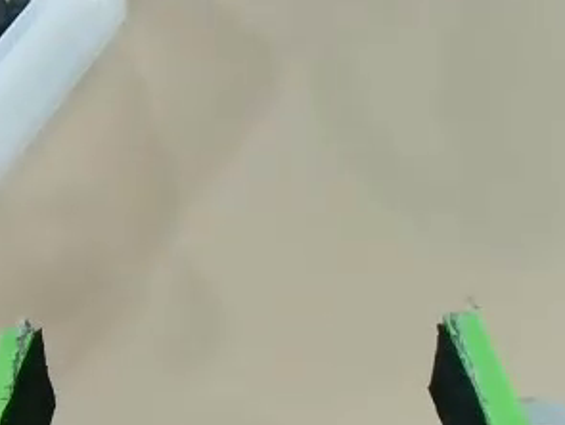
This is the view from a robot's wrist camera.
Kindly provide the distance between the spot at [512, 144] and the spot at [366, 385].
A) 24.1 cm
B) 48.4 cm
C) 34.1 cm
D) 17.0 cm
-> D
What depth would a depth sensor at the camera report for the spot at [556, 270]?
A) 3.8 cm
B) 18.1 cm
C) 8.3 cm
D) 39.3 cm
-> D
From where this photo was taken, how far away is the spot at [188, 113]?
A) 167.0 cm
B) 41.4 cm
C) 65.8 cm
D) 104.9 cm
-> B
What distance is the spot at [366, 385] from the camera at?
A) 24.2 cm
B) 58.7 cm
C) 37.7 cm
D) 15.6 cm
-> C
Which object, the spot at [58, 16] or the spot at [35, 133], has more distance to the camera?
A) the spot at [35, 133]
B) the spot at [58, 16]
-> A
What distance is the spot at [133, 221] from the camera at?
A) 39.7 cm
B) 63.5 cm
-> A
